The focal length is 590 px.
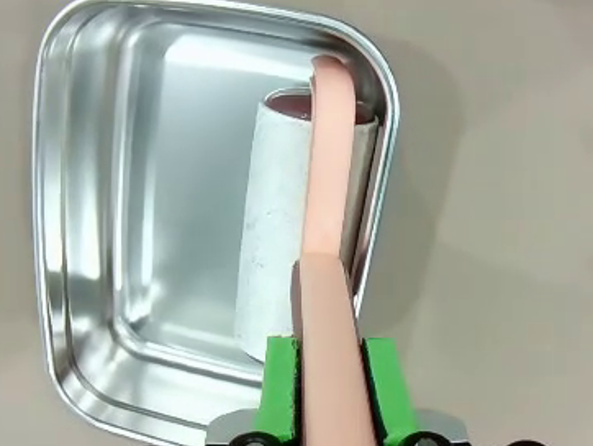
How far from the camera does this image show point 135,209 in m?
0.27

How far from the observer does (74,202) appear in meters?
0.24

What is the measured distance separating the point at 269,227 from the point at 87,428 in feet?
0.68

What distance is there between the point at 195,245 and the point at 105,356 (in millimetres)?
71

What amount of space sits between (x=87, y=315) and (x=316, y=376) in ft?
0.56

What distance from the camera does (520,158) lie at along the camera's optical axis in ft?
0.76

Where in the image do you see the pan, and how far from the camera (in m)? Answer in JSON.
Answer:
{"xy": [100, 154], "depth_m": 0.248}

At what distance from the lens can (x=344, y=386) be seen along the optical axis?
12.6 centimetres

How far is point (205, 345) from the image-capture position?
0.946ft

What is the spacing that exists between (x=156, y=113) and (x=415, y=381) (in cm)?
17.4

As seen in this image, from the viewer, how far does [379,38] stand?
226 mm

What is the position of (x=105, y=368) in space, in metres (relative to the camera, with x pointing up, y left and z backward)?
(-0.069, 0.092, -0.269)

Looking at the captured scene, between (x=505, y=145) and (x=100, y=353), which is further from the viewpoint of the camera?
(x=100, y=353)

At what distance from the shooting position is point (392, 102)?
177mm

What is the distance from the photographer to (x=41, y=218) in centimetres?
21.7

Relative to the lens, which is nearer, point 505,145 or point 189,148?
point 505,145

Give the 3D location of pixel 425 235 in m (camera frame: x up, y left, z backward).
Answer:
(-0.005, -0.055, -0.251)

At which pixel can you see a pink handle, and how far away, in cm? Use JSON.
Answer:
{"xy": [331, 204], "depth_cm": 18.2}

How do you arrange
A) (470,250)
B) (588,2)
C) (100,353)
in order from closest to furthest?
(588,2) < (470,250) < (100,353)
